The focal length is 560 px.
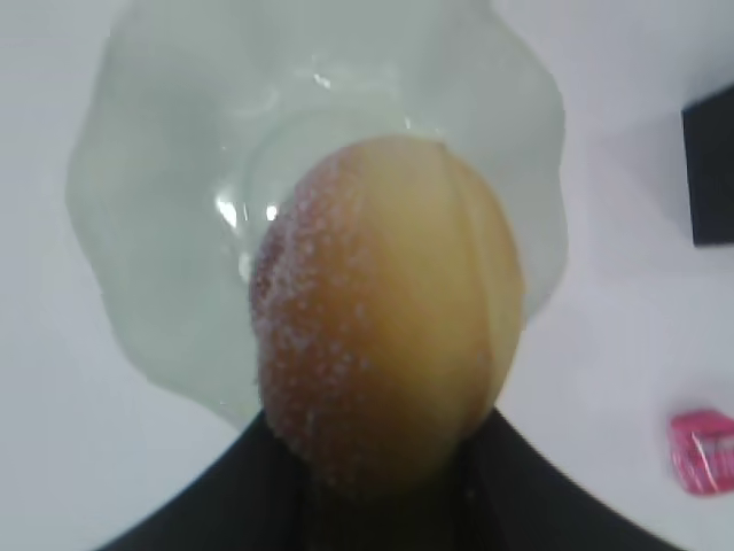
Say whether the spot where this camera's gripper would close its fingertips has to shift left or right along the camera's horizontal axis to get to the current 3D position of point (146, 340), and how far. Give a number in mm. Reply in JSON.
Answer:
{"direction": "left", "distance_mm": 100}

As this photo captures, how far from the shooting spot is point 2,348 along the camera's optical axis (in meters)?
0.298

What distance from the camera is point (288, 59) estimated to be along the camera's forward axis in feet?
0.930

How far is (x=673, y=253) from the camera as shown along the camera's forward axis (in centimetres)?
29.9

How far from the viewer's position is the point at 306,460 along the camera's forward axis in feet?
0.265

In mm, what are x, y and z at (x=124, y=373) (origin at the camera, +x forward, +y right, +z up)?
(298, -128, -62)

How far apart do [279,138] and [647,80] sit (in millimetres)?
196

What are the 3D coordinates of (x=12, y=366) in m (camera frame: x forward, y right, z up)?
(0.298, -0.186, -0.058)

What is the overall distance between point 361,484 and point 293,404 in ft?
0.047

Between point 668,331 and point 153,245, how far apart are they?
0.263m

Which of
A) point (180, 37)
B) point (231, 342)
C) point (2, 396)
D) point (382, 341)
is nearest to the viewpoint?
point (382, 341)

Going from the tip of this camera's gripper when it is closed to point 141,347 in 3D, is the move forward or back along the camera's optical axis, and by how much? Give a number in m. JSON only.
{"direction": "forward", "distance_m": 0.128}

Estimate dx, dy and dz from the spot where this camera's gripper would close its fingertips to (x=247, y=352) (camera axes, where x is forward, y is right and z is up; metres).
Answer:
(0.153, -0.061, -0.015)

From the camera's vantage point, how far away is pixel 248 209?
0.975ft

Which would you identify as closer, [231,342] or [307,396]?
[307,396]

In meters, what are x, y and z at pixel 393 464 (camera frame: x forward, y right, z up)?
(0.077, 0.004, -0.028)

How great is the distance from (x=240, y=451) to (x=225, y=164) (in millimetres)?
229

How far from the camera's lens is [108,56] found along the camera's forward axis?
0.242 metres

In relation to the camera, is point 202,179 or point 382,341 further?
point 202,179

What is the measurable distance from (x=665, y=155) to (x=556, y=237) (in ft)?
0.328

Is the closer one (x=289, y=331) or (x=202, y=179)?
(x=289, y=331)

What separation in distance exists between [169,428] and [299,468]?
0.243 m

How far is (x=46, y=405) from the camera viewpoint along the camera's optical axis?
29.8cm

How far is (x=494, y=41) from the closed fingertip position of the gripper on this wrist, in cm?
18.5

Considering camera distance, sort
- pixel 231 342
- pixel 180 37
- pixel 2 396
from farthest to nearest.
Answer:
pixel 2 396
pixel 231 342
pixel 180 37

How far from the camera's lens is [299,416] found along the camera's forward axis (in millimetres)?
79

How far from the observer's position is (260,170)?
297 mm
